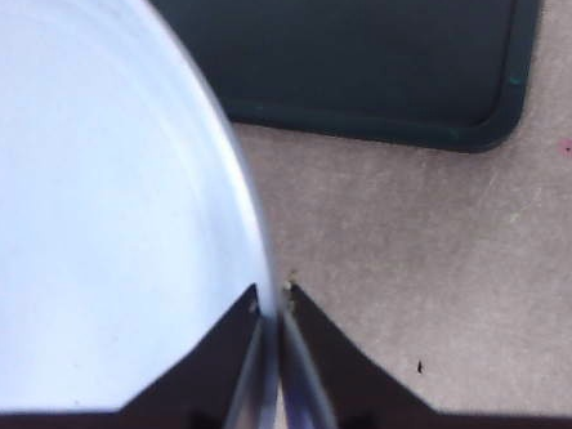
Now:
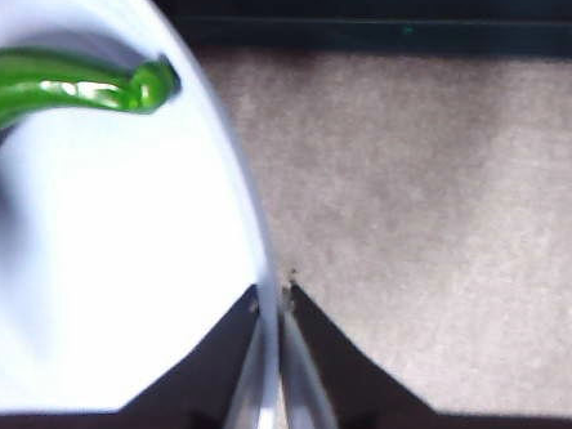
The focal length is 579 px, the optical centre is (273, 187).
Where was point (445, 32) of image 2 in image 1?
[279, 112]
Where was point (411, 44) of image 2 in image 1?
[261, 116]
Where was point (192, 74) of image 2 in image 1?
[150, 65]
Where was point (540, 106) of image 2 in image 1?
[325, 157]
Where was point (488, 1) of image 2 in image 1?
[303, 100]
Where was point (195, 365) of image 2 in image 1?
on the gripper
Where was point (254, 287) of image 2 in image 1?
on the gripper
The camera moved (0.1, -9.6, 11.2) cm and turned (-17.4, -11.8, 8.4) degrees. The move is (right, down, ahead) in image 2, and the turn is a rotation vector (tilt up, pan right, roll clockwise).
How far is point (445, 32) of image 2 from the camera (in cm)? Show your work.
Match in image 1: (279, 112)
Lens distortion: small
With the camera's turn undone = (279, 112) rotated by (17.4, 11.8, -8.4) degrees = (381, -94)
Shift in y = -94 - 32 = -126 px
Pixels from centre = -94 - 187 = -281 px
Depth = (focal length × move down - pixels from centre × move ahead) / shift = (579 × (-9.6) - (-281) × 11.2) / (-126) = (-5558.4 - (-3147.2)) / (-126) = -2411.2 / (-126) = 19.1 cm
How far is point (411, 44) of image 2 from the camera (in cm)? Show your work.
Match in image 1: (261, 116)
Lens distortion: small
With the camera's turn undone = (261, 116) rotated by (17.4, 11.8, -8.4) degrees = (361, -85)
Shift in y = -85 - 44 = -129 px
Pixels from centre = -85 - 187 = -272 px
Depth = (focal length × move down - pixels from centre × move ahead) / shift = (579 × (-9.6) - (-272) × 11.2) / (-129) = (-5558.4 - (-3046.4)) / (-129) = -2512 / (-129) = 19.5 cm
